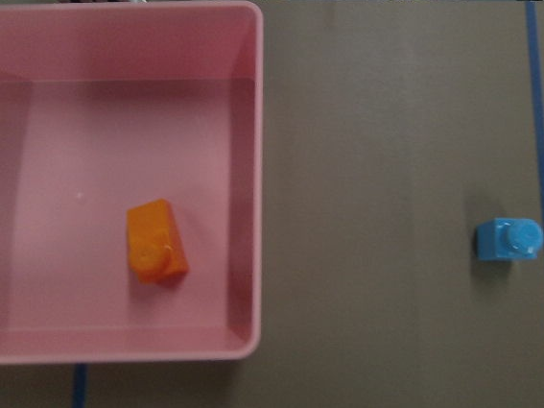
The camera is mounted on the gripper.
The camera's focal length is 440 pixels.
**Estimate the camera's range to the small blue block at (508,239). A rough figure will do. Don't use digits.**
Thirteen inches

